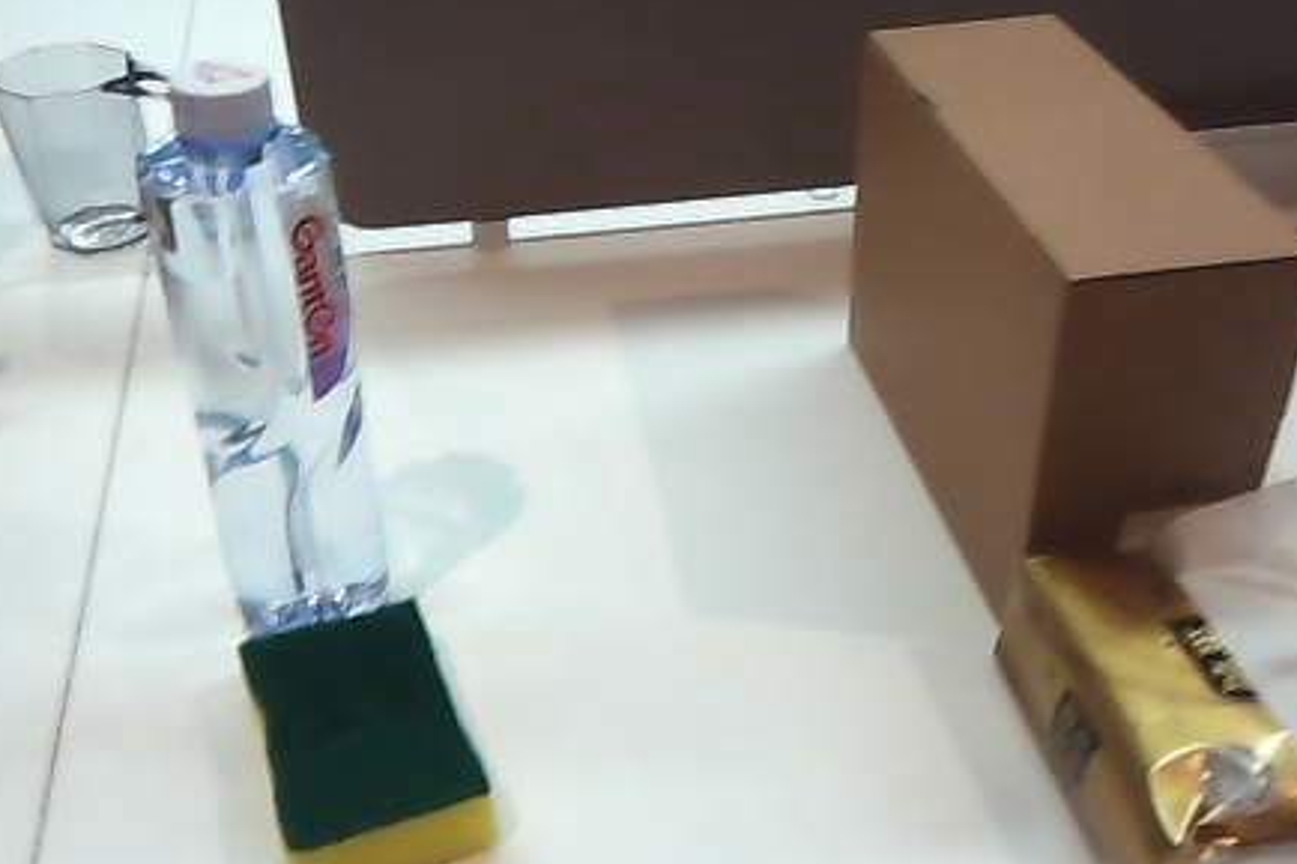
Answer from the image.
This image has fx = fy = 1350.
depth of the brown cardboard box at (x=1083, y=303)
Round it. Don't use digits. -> forty-five centimetres
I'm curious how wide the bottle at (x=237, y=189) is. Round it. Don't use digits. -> six centimetres
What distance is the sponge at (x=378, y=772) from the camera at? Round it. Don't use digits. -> forty-six centimetres
